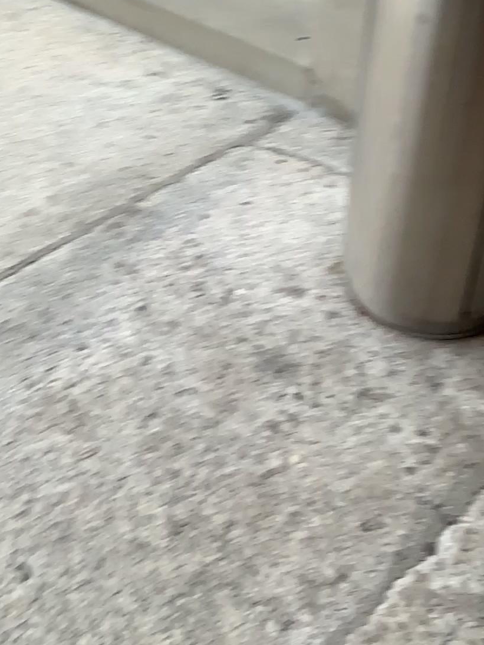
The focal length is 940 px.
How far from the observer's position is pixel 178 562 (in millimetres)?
1653

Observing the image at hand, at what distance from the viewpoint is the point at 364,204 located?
6.58 feet

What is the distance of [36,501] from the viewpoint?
1735 millimetres

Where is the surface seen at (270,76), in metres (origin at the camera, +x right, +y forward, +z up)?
(0.09, 2.87, 0.77)

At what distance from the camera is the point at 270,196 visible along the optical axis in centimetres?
248

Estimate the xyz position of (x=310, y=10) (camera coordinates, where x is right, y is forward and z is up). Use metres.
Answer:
(0.22, 2.84, 0.97)

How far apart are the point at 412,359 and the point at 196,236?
25.4 inches

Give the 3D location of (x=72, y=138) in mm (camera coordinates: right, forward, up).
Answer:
(-497, 2691, 536)

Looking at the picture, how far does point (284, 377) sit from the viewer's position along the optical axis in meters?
1.98

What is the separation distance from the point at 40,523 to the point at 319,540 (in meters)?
0.49

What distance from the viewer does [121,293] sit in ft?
7.13

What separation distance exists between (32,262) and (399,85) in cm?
102

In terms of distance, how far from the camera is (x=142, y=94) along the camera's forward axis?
9.49 ft

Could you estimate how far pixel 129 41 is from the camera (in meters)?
3.18

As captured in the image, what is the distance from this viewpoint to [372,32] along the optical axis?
6.17 ft
